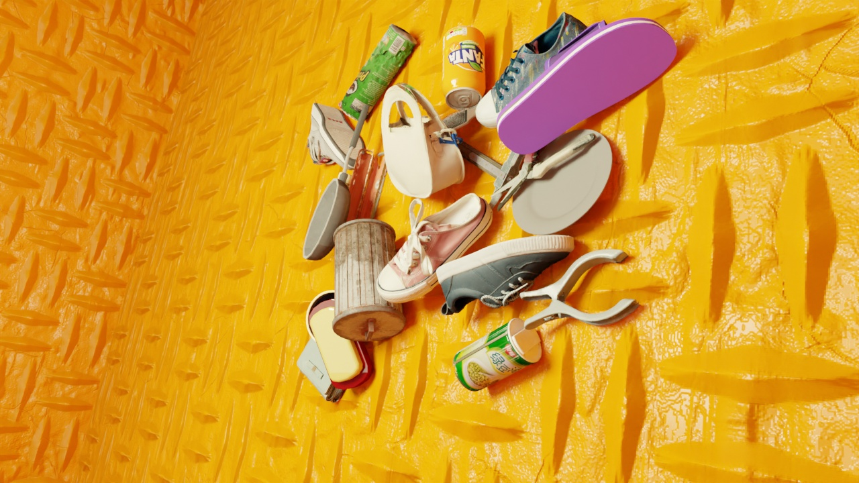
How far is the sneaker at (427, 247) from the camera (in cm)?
101.0
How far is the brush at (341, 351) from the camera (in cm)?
116.5
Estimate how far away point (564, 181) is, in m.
0.909
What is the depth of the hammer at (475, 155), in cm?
112.4
